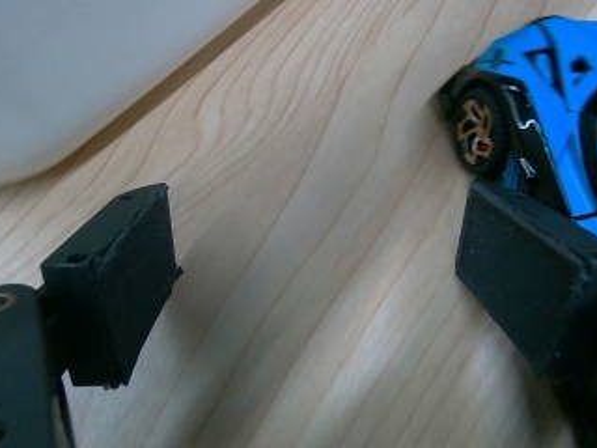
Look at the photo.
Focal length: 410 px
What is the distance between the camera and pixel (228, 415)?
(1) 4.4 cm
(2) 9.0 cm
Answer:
(2) 9.0 cm
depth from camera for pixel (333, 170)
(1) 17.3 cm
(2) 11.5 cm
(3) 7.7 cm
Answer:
(2) 11.5 cm
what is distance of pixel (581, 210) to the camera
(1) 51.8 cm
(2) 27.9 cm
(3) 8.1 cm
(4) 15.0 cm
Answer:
(3) 8.1 cm
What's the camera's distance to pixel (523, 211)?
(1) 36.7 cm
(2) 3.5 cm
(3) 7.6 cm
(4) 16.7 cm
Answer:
(3) 7.6 cm
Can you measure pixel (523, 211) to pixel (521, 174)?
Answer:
1.7 cm
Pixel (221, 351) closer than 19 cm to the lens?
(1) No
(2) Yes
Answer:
(2) Yes
